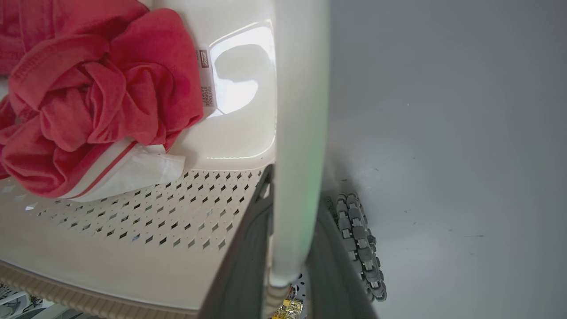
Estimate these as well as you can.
* **the spot at pixel <423, 200>/the spot at pixel <400, 65> farther from lens:** the spot at pixel <423, 200>
* **depth reading for the spot at pixel <427, 127>:** 41.3 cm
* **the spot at pixel <421, 139> depth value:** 42.3 cm
* **the spot at pixel <376, 105> ↔ the spot at pixel <397, 158> distance:** 12.0 cm
